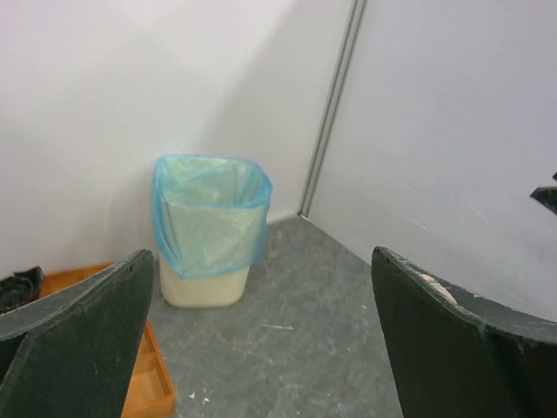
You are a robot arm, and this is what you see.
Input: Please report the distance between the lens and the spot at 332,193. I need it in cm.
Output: 114.8 cm
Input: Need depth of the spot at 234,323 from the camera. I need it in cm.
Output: 77.9 cm
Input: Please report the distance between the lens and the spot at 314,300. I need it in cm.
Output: 88.4 cm
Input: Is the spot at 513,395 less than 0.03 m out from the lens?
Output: Nope
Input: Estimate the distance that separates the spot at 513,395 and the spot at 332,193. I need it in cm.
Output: 109.2 cm
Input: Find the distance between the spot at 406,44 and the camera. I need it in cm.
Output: 88.6 cm
